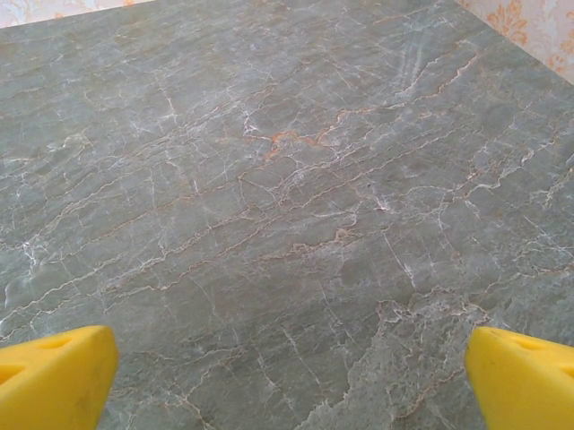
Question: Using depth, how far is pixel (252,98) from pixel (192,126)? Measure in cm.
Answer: 4.8

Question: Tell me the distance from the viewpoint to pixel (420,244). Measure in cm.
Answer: 17.1

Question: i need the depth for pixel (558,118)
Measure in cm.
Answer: 22.0

